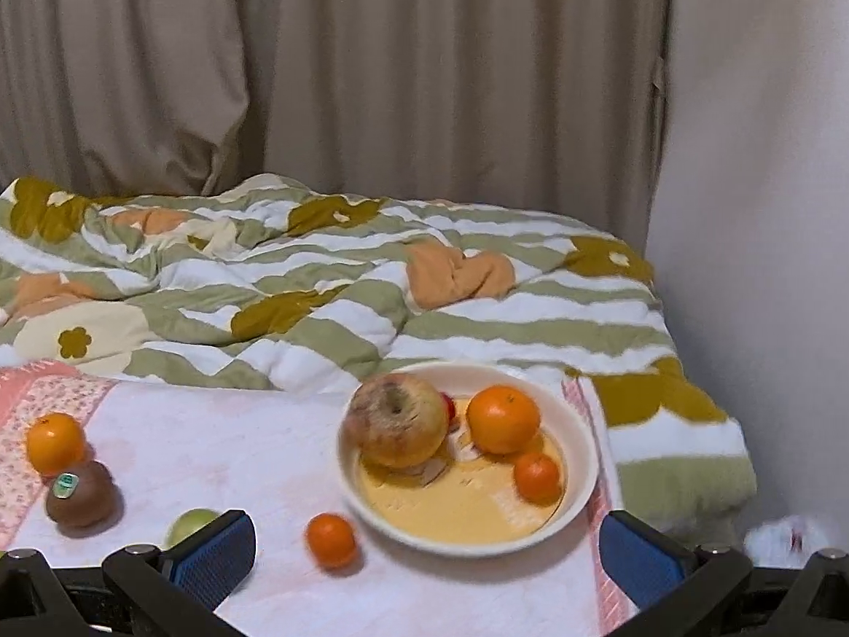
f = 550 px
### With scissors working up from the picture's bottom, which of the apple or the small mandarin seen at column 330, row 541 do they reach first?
the small mandarin

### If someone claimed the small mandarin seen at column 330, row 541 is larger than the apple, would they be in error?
yes

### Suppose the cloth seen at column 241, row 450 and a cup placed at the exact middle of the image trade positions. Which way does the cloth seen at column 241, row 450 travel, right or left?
right

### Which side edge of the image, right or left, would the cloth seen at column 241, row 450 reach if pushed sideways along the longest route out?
right

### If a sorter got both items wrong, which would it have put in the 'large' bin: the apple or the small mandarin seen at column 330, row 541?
the small mandarin

